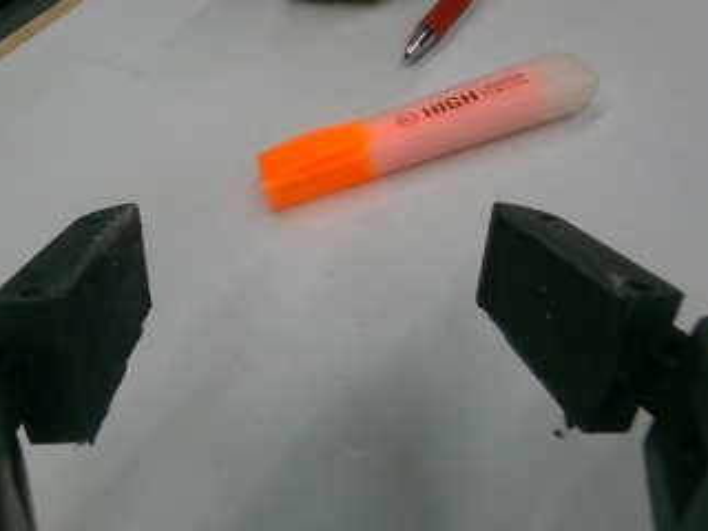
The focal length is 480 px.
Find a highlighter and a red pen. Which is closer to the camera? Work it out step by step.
Highlighter: pixel (543, 89), depth ≈ 16.3 cm
Red pen: pixel (432, 25), depth ≈ 21.2 cm
Depths: 16.3 < 21.2
Closer: highlighter
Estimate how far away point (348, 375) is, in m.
0.136
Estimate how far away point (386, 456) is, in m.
0.121
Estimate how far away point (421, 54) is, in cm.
21.4
